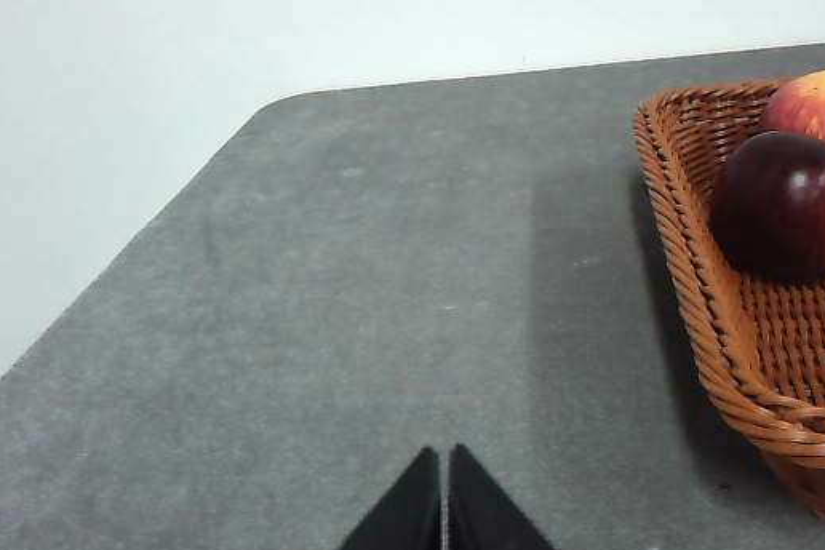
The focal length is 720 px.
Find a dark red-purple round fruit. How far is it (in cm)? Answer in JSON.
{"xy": [787, 203], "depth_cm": 31.4}
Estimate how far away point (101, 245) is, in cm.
85.1
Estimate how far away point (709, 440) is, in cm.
28.0
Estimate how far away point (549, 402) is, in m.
0.310
